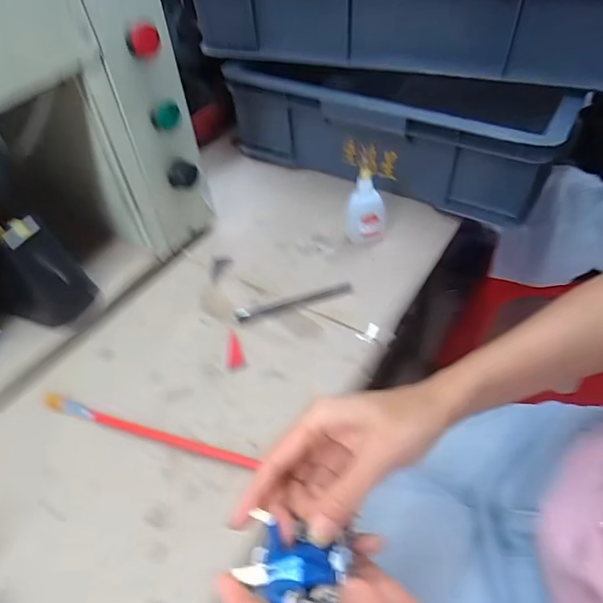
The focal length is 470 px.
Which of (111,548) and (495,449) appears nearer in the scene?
(111,548)

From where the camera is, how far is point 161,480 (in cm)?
37.6

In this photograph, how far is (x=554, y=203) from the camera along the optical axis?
715mm

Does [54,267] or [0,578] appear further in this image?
[54,267]

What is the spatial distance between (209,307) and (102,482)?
0.626 ft

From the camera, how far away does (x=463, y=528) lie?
0.452m

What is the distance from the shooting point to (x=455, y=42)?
58.6cm

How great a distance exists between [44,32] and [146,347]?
274 mm

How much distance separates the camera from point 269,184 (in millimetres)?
665

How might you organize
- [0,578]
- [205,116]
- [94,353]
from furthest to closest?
1. [205,116]
2. [94,353]
3. [0,578]

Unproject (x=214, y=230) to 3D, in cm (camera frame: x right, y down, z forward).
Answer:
(-10.8, -8.8, 58.4)

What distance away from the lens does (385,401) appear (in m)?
0.288

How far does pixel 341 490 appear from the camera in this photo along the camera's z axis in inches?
10.08

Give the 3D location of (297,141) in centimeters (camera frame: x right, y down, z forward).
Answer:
(-0.6, -21.6, 63.2)

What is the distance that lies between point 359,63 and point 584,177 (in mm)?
389

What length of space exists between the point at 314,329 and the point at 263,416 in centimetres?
10.5

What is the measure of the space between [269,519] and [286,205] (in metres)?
0.439

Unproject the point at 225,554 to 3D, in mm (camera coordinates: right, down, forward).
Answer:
(-55, 181, 336)

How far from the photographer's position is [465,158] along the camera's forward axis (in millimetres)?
542

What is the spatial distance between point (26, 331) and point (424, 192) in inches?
20.03

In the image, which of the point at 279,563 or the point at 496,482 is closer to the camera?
the point at 279,563

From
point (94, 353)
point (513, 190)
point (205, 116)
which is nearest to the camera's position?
point (94, 353)

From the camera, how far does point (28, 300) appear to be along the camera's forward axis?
47.6 centimetres
